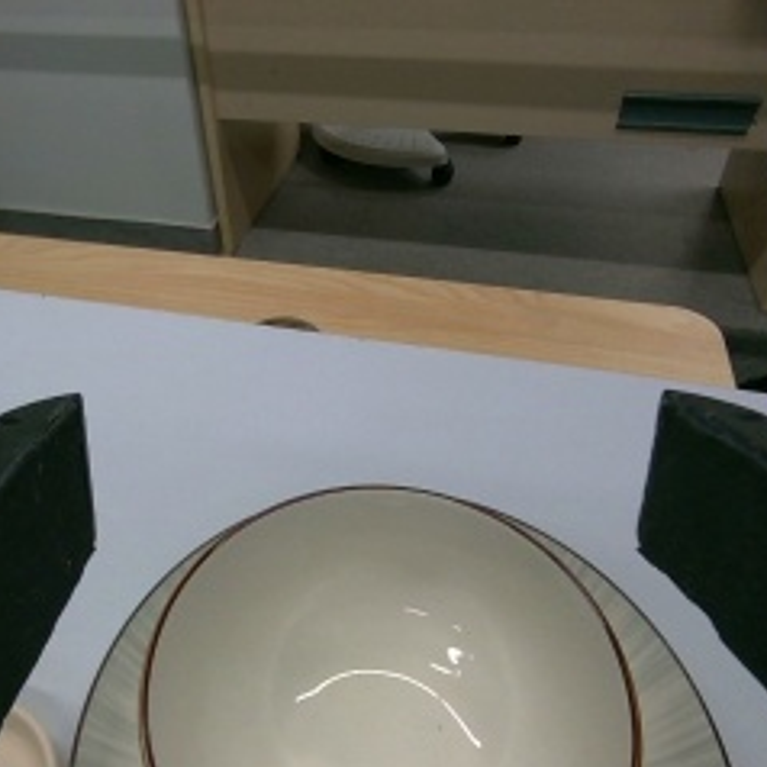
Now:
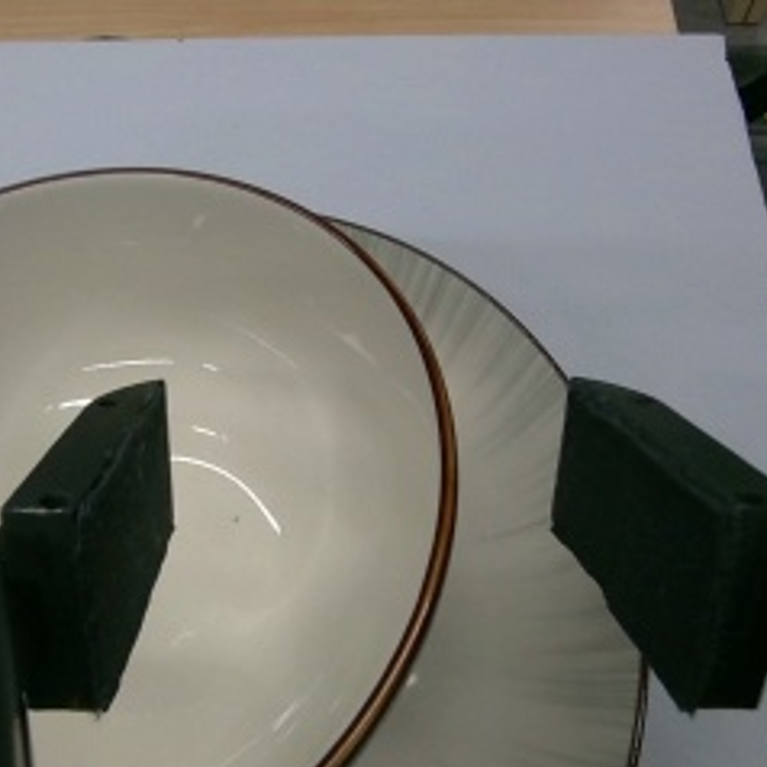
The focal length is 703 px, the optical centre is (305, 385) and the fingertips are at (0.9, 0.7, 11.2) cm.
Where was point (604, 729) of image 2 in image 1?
out of view
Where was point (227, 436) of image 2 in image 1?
[434, 665]
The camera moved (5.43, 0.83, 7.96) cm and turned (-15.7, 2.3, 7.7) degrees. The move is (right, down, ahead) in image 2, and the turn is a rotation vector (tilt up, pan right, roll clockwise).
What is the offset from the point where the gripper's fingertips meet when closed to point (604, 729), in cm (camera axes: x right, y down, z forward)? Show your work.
Same point in image 1: out of view, so can't triangulate
Estimated depth ≈ 11.9 cm
Right of the camera = (x - centre x) * depth / focal length = (604 - 305) * 11.9 / 703 = 5.1 cm
Down from the camera = (y - centre y) * depth / focal length = (729 - 385) * 11.9 / 703 = 5.8 cm
From the fingertips = (right, down, depth) - fingertips = (5.1, 5.8, 11.9) - (0.9, 0.7, 11.2) = (4.2, 5.1, 0.7) cm
Between the fingers? no
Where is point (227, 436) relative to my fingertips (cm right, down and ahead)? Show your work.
Same point in image 1: (434, 665)
Lens distortion: small
With the camera's turn undone = (434, 665) rotated by (15.7, -2.3, -7.7) degrees = (419, 442)
Parallax in x = 419 - 227 = 192 px
Pixels from centre = 419 - 305 = 114 px
Depth = (focal length * move right - pixels from centre * move ahead) / parallax = (703 * 5.43 - 114 * 7.96) / 192 = (3817.29 - 907.44) / 192 = 2909.85 / 192 = 15.2 cm
Right of the camera = (x - centre x) * depth / focal length = (227 - 305) * 15.2 / 703 = -1.7 cm
Down from the camera = (y - centre y) * depth / focal length = (436 - 385) * 15.2 / 703 = 1.1 cm
From the fingertips = (right, down, depth) - fingertips = (-1.7, 1.1, 15.2) - (0.9, 0.7, 11.2) = (-2.6, 0.4, 4.0) cm
Between the fingers? no
